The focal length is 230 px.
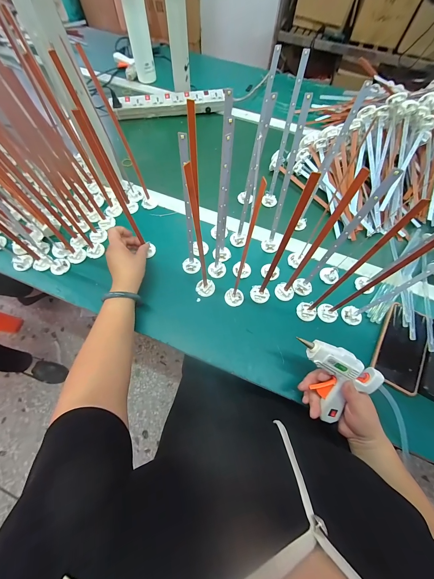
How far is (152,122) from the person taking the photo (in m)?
0.72

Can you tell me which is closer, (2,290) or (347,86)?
(2,290)

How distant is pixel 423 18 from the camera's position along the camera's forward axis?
1010 millimetres

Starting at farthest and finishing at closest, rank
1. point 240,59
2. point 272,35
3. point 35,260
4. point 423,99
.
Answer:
point 240,59 → point 272,35 → point 423,99 → point 35,260

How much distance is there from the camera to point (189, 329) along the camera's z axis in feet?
1.51

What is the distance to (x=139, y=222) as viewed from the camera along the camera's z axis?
0.55 metres

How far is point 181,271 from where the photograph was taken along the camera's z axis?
0.50 m

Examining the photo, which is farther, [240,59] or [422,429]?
[240,59]

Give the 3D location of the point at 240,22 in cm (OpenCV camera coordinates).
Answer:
(13.1, -147.3, 126.8)

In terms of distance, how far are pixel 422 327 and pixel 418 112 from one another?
50.5 cm

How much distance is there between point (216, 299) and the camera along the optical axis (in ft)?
1.57

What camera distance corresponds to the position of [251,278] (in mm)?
496

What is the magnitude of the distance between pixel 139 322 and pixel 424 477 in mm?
1273

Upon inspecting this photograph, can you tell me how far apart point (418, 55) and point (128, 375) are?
1.79 metres

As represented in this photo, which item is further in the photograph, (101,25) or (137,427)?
(101,25)

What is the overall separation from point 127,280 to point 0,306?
1259mm

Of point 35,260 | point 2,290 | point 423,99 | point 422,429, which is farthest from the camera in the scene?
point 2,290

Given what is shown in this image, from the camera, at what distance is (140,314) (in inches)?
17.64

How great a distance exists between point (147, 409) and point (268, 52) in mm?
1975

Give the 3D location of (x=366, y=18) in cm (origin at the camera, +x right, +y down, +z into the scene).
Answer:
(72.5, -130.9, 111.1)

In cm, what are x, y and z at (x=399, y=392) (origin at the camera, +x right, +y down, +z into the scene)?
(31.3, 17.7, 39.5)

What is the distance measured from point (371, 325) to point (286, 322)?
0.17 meters

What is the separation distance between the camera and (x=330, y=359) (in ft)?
1.04
